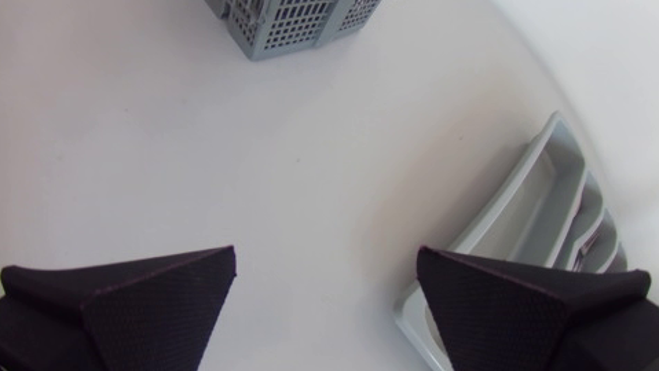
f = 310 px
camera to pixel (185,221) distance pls ~18.5 cm.
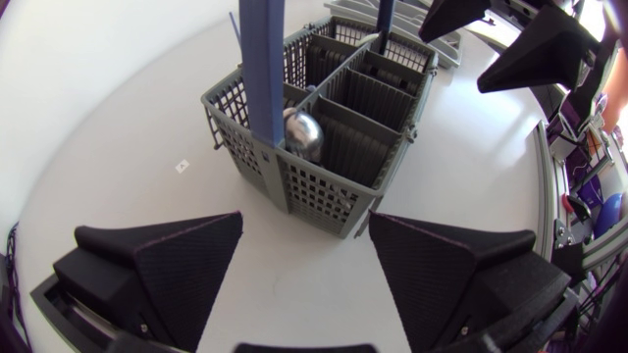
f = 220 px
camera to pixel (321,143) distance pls ~15.0 cm.
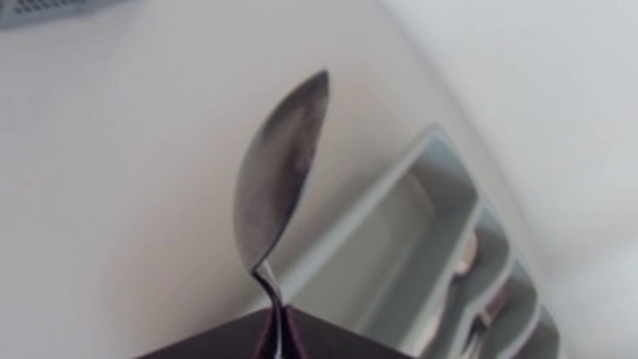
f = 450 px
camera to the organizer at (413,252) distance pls ~39.6 cm.
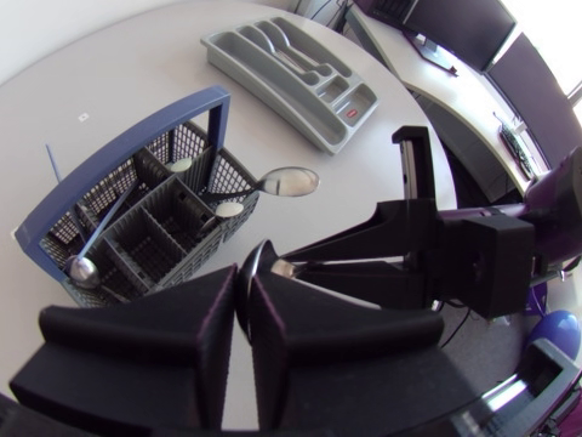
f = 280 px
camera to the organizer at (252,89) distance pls ~48.8 cm.
